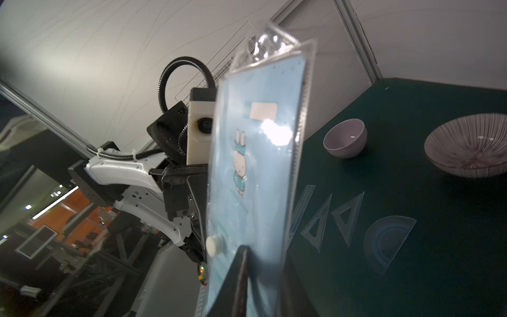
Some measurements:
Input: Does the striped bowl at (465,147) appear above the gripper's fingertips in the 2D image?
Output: Yes.
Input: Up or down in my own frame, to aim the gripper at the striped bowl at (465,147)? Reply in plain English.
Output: In the gripper's frame, the vertical direction toward the striped bowl at (465,147) is down.
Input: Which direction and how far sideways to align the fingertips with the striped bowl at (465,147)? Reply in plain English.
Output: Centering the tool tip on the striped bowl at (465,147) calls for a sideways translation of 0.356m to the right.
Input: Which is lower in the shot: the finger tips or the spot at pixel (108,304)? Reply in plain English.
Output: The spot at pixel (108,304) is lower in the shot.
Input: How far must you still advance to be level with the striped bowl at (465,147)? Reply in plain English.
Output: In the gripper's forward direction, the gap from the tips to the striped bowl at (465,147) measures 0.222m.
